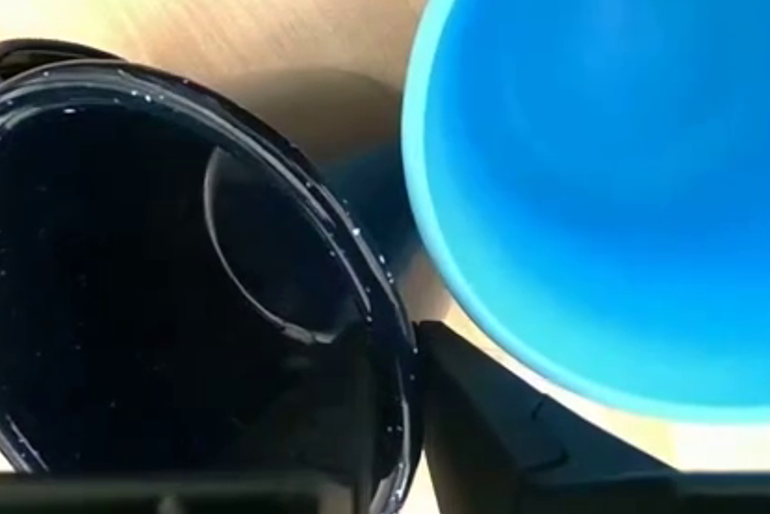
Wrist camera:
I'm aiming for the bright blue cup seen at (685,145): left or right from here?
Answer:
Hmm, right.
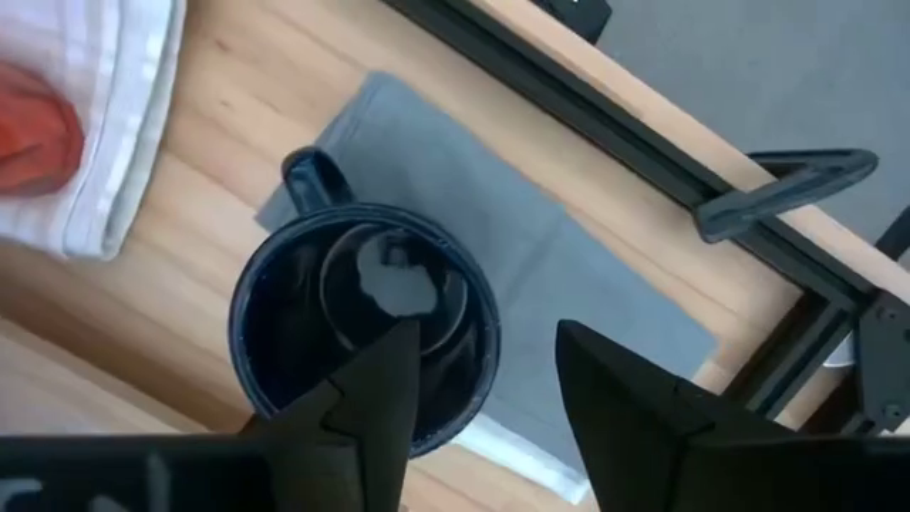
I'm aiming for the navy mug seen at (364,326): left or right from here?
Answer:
Hmm, left.
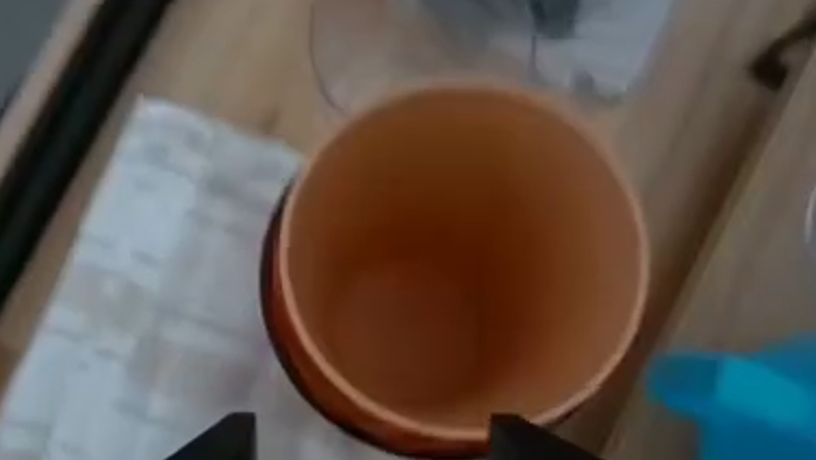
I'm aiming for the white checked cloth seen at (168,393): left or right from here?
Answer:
Hmm, left.
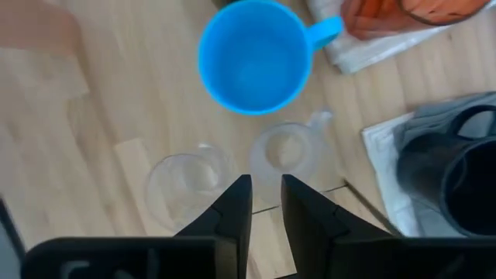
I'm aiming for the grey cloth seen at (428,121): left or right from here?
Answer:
Hmm, right.
